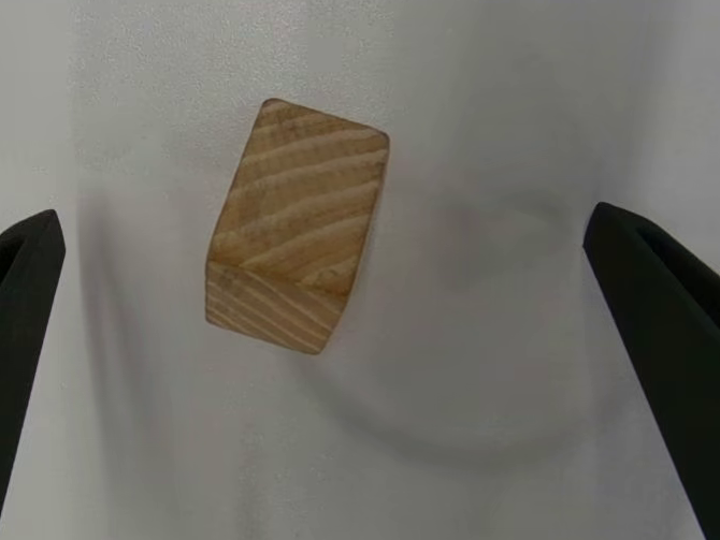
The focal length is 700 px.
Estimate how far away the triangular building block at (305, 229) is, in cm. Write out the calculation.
Physical span ≈ 2.6 cm
Edge pixels: (223, 205), (366, 248)
Span in pixels = √((366 - 223)² + (248 - 205)²) = 149 px
Distance from the camera = focal length × physical span / span in pixels = 700 × 2.6 / 149 = 12.2 cm
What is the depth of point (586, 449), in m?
0.145
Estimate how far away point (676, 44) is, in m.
0.118
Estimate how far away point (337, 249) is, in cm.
11.9
